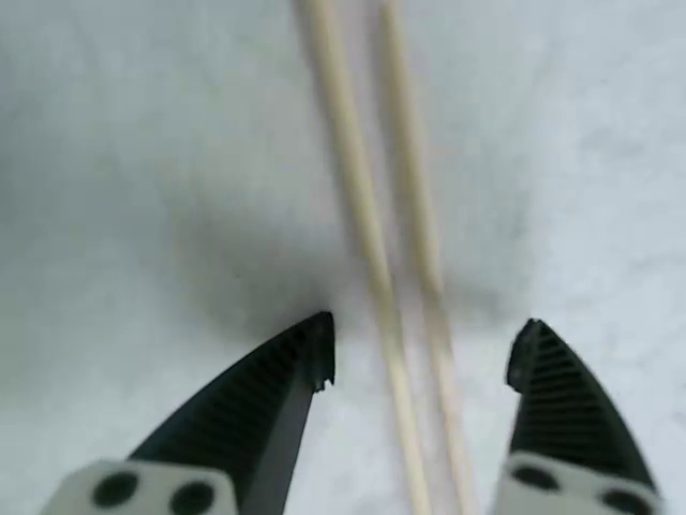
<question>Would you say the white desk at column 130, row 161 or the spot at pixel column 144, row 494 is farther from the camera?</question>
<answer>the white desk at column 130, row 161</answer>
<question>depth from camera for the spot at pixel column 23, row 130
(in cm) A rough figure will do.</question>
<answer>around 10 cm</answer>
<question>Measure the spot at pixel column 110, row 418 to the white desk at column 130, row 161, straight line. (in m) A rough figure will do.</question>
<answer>around 0.06 m</answer>
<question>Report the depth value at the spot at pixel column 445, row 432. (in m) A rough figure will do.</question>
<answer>around 0.14 m</answer>
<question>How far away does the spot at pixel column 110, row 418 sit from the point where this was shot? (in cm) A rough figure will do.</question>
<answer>around 12 cm</answer>
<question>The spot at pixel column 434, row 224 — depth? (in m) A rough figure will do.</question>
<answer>around 0.12 m</answer>
